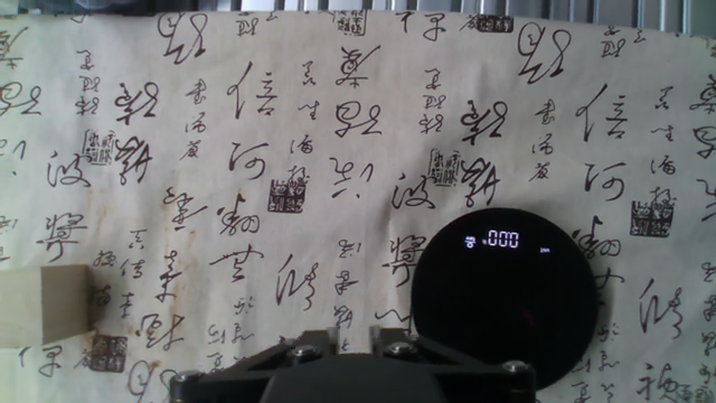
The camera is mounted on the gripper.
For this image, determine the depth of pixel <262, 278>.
Pixel <262, 278> sits about 43.3 centimetres away.
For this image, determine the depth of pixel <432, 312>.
Pixel <432, 312> sits about 40.4 centimetres away.
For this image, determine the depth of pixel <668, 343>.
Pixel <668, 343> sits about 41.2 centimetres away.
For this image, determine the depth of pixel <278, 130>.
Pixel <278, 130> sits about 44.3 centimetres away.
